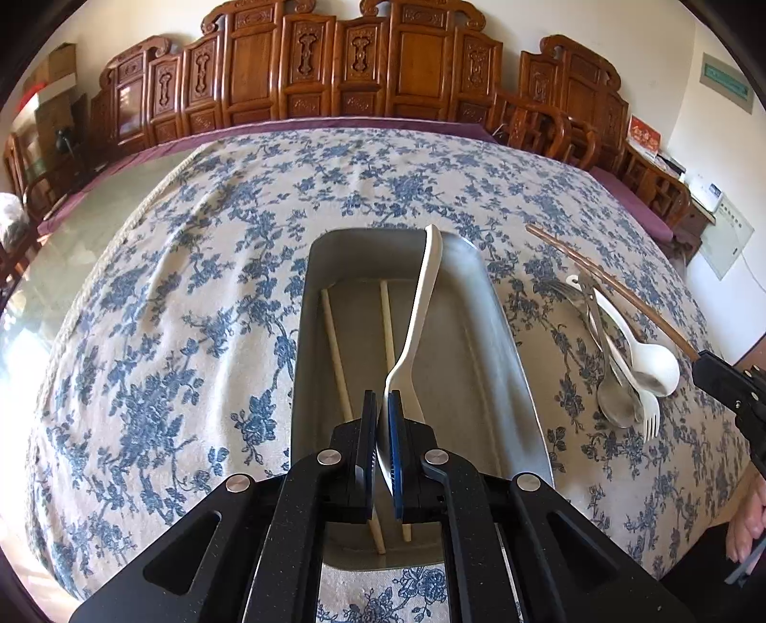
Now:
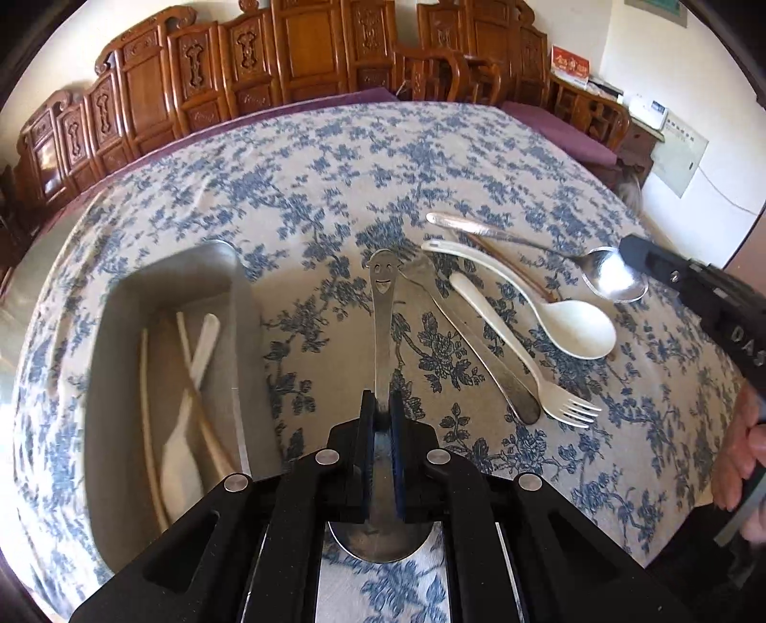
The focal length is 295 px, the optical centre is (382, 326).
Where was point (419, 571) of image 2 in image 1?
hidden
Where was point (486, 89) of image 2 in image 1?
[577, 151]
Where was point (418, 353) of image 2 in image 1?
[577, 365]
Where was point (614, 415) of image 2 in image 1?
[676, 434]
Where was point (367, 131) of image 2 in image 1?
[499, 171]
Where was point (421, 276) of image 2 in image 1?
[572, 309]
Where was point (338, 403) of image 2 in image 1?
[533, 391]
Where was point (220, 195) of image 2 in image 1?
[381, 188]
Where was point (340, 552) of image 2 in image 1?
hidden
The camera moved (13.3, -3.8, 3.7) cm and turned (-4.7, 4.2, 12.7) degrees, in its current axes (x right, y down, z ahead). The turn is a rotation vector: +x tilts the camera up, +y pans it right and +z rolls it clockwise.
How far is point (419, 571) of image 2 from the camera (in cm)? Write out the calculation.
In image 1: hidden, so can't triangulate
Depth by eye ~ 11.9 cm
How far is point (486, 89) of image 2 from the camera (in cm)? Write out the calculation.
In image 1: (577, 151)
Lens distortion: too large to triangulate
Depth by eye ~ 64.3 cm
